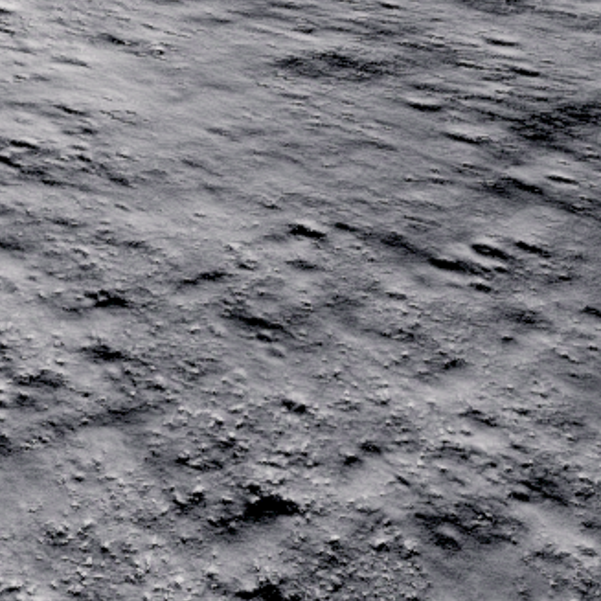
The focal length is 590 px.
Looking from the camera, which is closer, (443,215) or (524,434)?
(524,434)

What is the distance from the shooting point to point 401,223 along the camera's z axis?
13029mm

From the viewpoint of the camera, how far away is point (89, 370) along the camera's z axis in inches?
346

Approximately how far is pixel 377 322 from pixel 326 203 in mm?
3686

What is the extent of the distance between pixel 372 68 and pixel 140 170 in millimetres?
10542

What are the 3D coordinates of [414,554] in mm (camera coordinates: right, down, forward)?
(1395, 3012, 7836)

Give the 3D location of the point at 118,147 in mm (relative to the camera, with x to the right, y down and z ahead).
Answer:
(-4246, -3596, 13300)

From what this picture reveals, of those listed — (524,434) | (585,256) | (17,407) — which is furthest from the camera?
(585,256)

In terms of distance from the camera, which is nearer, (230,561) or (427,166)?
(230,561)

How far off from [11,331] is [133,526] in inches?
140

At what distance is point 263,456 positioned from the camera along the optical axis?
8384 millimetres

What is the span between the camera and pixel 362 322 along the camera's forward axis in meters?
10.6

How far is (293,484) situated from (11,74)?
1339cm

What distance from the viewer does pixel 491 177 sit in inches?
597

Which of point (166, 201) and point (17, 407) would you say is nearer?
point (17, 407)

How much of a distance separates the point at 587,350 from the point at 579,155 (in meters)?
8.19

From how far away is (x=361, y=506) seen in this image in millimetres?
8142

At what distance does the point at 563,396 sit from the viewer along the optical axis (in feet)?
33.4

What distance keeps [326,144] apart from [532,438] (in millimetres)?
8924

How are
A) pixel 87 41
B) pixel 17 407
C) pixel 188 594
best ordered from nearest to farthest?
pixel 188 594 → pixel 17 407 → pixel 87 41

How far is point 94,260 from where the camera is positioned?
1043 centimetres

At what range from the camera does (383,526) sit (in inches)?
315

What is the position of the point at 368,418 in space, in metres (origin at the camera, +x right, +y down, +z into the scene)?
(1.01, 1.66, 9.15)
